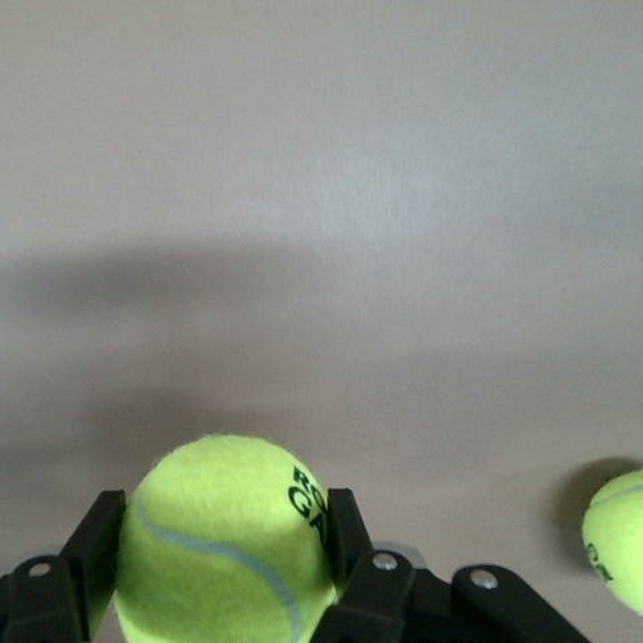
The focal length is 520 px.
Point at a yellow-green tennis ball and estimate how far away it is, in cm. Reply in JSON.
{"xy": [225, 536], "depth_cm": 12.2}
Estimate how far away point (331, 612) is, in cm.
9.0
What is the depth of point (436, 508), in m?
0.271
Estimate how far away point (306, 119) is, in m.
0.239
